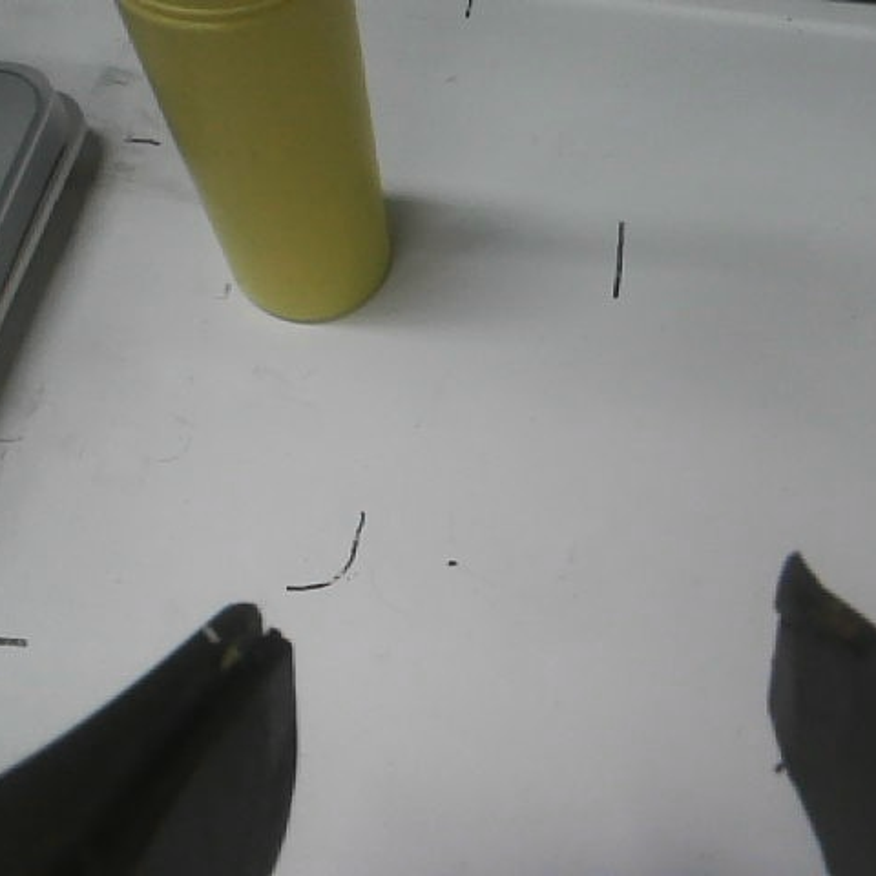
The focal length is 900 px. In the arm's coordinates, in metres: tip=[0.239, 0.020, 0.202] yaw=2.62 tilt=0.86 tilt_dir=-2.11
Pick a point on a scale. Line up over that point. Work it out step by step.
Scale: pixel (6, 135)
Spot straight below the gripper: (523, 806)
Gap right in the picture: about -0.189 m
Gap up in the picture: about 0.228 m
Picture right, in the arm's axes = (cos(yaw), sin(yaw)) = (cos(2.62), sin(2.62)) = (-0.867, 0.498)
Picture up, in the arm's axes = (-sin(yaw), cos(yaw)) = (-0.498, -0.867)
Move = gap right * picture right + gap up * picture up = -0.189 * (-0.867, 0.498) + 0.228 * (-0.498, -0.867) = (0.050, -0.292) m
Goal = tip + move = (0.239, 0.020) + (0.050, -0.292) = (0.289, -0.272) m
Distance to move = sqrt(0.050^2 + (-0.292)^2) = 0.296 m
Already lined up (within 0.02 m)? 0.296 >= 0.02, so no
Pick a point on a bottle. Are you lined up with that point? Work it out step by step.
Bottle: pixel (256, 81)
Spot straight below the gripper: (523, 806)
Gap right in the picture: about -0.069 m
Gap up in the picture: about 0.167 m
Picture right, in the arm's axes = (cos(yaw), sin(yaw)) = (cos(2.62), sin(2.62)) = (-0.867, 0.498)
Picture up, in the arm's axes = (-sin(yaw), cos(yaw)) = (-0.498, -0.867)
Move = gap right * picture right + gap up * picture up = -0.069 * (-0.867, 0.498) + 0.167 * (-0.498, -0.867) = (-0.023, -0.179) m
Goal = tip + move = (0.239, 0.020) + (-0.023, -0.179) = (0.216, -0.159) m
Distance to move = sqrt((-0.023)^2 + (-0.179)^2) = 0.180 m
Lined up (within 0.02 m)? 0.180 >= 0.02, so no
